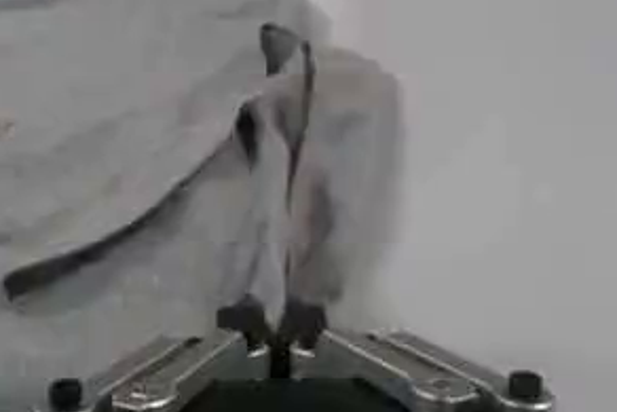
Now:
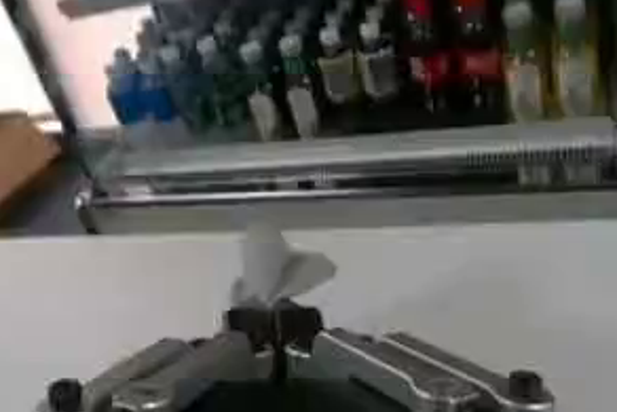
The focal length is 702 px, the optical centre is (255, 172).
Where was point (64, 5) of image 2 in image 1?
out of view
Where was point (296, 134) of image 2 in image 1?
hidden
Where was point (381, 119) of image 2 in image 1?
hidden
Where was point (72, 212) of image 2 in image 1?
out of view
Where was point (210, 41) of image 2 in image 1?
out of view
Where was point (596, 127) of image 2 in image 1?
hidden
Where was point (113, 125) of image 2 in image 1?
out of view
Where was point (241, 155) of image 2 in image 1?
out of view
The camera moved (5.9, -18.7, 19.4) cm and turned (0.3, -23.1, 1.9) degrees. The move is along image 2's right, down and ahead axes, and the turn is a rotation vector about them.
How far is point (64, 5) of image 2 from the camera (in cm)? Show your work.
Match in image 1: out of view, so can't triangulate
Estimated depth ~ 126.9 cm
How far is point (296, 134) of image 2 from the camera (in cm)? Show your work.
Match in image 1: hidden, so can't triangulate
Estimated depth ~ 125.1 cm
